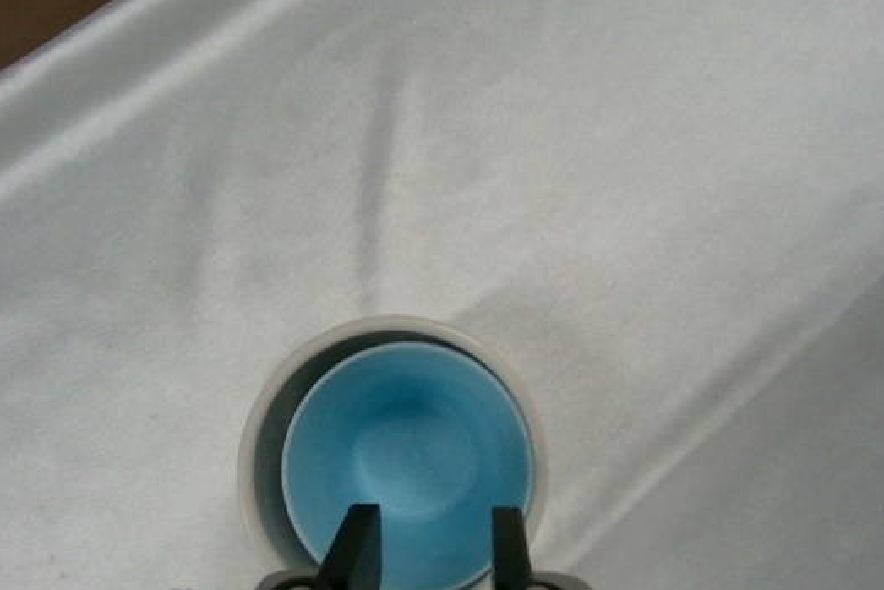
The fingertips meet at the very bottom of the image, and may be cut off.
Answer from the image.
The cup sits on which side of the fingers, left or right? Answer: Left.
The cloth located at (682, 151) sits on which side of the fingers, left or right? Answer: Right.
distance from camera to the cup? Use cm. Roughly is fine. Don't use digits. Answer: Twenty-five centimetres.
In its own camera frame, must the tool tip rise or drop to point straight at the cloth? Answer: Up.
